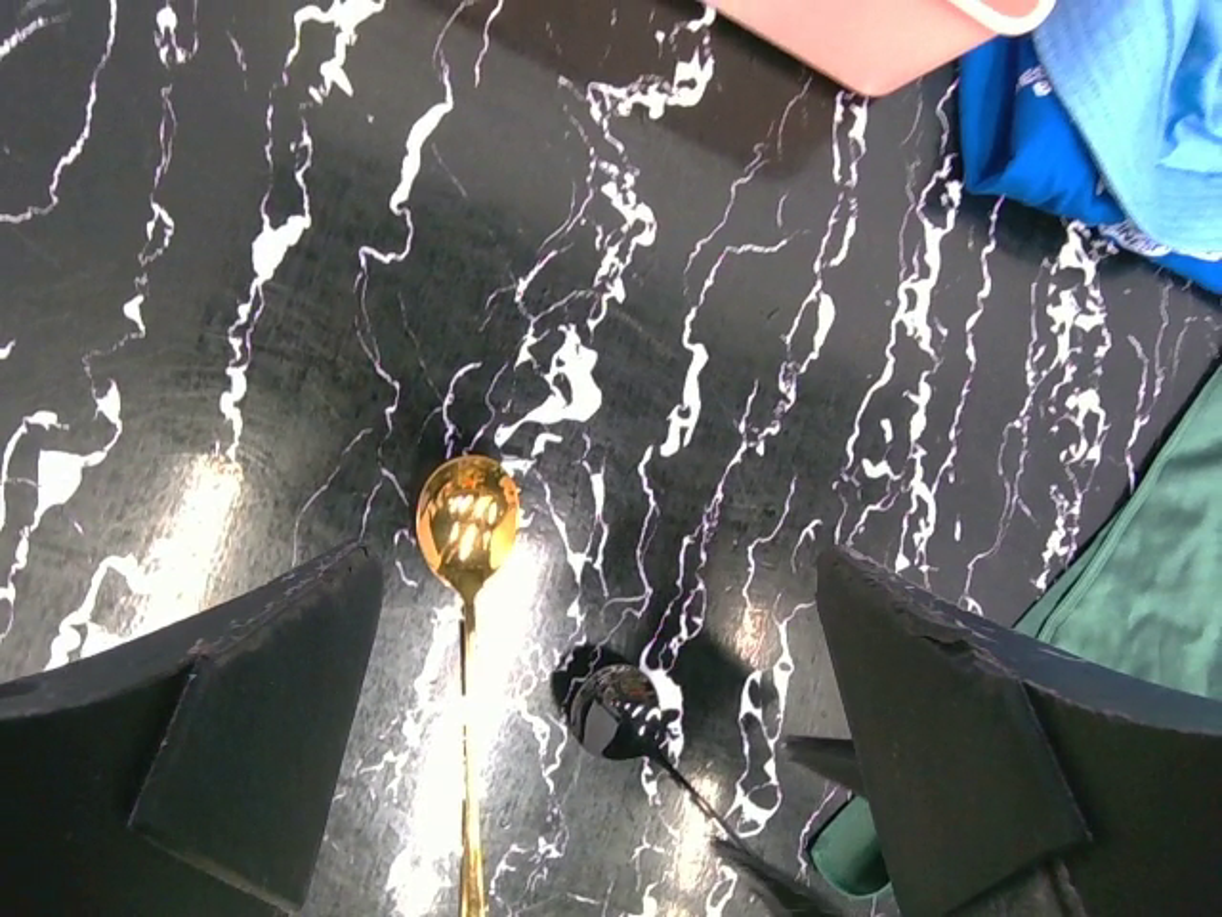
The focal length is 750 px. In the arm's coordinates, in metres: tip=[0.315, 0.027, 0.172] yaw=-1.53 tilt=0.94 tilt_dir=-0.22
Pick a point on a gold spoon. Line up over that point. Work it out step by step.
Gold spoon: at (468, 524)
Going straight down, the gripper lands at: (484, 527)
Offset right in the image: about -0.006 m
Offset up in the image: about 0.001 m
Image right, in the arm's axes = (cos(yaw), sin(yaw)) = (cos(-1.53), sin(-1.53)) = (0.041, -0.999)
Image up, in the arm's axes = (-sin(yaw), cos(yaw)) = (0.999, 0.041)
Move = offset right * image right + offset up * image up = -0.006 * (0.041, -0.999) + 0.001 * (0.999, 0.041) = (0.001, 0.006) m
Goal = tip + move = (0.315, 0.027) + (0.001, 0.006) = (0.316, 0.033) m
Distance to move = sqrt(0.001^2 + 0.006^2) = 0.006 m
Already lined up (within 0.02 m)? 0.006 < 0.02, so yes
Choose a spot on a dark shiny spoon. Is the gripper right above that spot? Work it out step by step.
Dark shiny spoon: at (615, 705)
Going straight down, the gripper lands at: (484, 527)
Offset right in the image: about 0.063 m
Offset up in the image: about -0.078 m
Image right, in the arm's axes = (cos(yaw), sin(yaw)) = (cos(-1.53), sin(-1.53)) = (0.041, -0.999)
Image up, in the arm's axes = (-sin(yaw), cos(yaw)) = (0.999, 0.041)
Move = offset right * image right + offset up * image up = 0.063 * (0.041, -0.999) + (-0.078) * (0.999, 0.041) = (-0.075, -0.066) m
Goal = tip + move = (0.315, 0.027) + (-0.075, -0.066) = (0.240, -0.039) m
Distance to move = sqrt((-0.075)^2 + (-0.066)^2) = 0.100 m
Lined up (within 0.02 m)? 0.100 >= 0.02, so no
